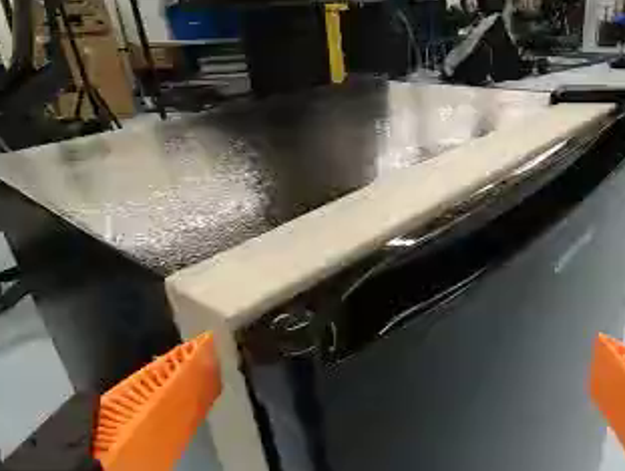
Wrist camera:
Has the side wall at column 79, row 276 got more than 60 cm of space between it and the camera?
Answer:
no
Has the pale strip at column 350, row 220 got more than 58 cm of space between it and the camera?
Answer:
no
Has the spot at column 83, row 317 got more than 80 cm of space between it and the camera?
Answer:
no
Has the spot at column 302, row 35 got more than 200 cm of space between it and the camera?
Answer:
yes
